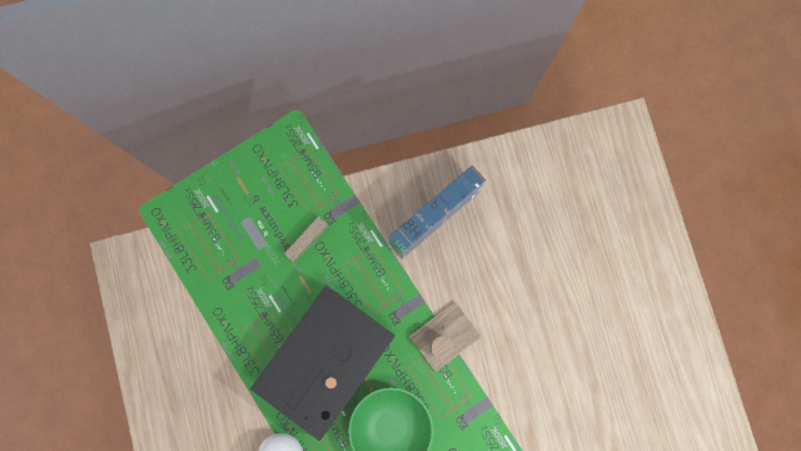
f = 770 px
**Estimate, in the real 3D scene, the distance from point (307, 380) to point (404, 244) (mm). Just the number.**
241

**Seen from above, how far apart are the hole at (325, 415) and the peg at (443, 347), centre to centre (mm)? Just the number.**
194

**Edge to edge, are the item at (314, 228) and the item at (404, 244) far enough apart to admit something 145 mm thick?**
Nope.

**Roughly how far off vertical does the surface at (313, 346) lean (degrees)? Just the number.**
90

